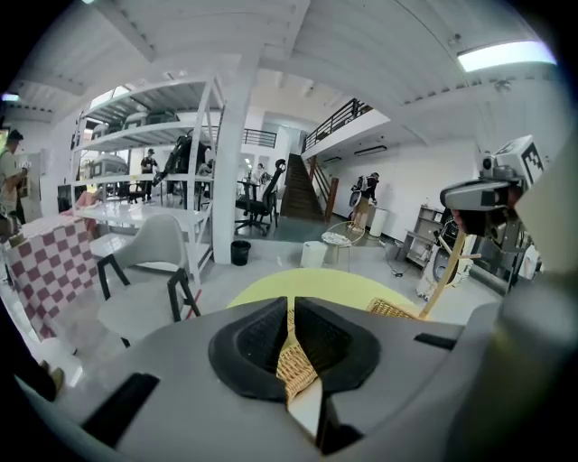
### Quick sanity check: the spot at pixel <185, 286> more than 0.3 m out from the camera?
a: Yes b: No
a

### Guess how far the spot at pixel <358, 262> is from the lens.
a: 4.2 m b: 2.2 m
b

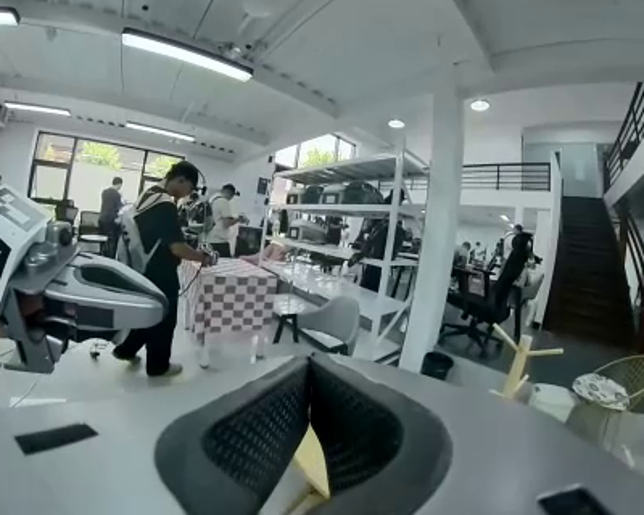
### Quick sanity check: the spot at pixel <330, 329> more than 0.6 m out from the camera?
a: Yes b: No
a

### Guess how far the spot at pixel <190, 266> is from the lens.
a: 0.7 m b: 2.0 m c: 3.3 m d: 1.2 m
b

